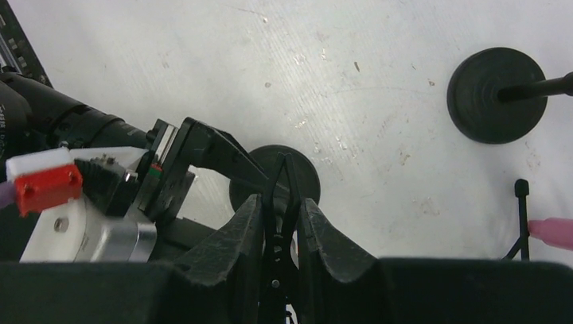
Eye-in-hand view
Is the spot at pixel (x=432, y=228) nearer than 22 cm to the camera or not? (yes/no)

no

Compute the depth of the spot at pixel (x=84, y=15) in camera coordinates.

Maybe 41.8 cm.

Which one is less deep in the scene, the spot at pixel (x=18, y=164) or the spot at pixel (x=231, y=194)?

I'd say the spot at pixel (x=18, y=164).

